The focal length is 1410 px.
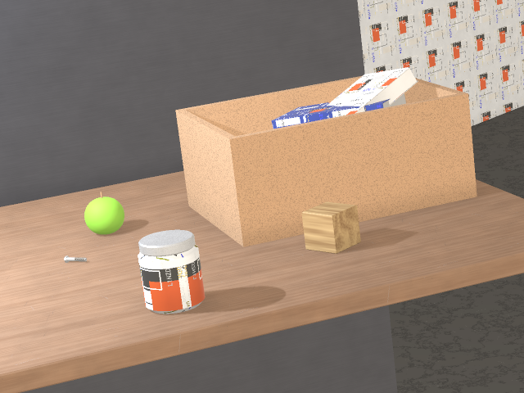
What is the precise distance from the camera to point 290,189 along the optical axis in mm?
2161

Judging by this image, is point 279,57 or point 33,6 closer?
point 33,6

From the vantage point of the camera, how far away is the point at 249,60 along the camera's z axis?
2.693m

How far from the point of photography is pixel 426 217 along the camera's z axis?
2.192m

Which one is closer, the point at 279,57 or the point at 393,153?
the point at 393,153

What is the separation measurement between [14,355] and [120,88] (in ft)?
2.977

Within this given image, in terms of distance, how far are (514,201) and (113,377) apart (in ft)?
3.029

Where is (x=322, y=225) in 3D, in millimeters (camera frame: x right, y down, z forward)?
(89, 43, 2066)

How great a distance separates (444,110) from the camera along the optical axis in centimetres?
222.1

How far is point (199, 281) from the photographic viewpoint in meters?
1.904

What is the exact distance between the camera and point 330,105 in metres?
2.350

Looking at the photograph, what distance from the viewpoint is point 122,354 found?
179.8cm

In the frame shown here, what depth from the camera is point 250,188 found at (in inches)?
84.25

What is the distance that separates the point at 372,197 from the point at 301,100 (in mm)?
309

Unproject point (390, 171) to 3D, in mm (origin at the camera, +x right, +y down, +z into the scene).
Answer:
(201, -39, 2211)

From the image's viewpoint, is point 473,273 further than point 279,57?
No

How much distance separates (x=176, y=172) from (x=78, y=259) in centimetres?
54.3
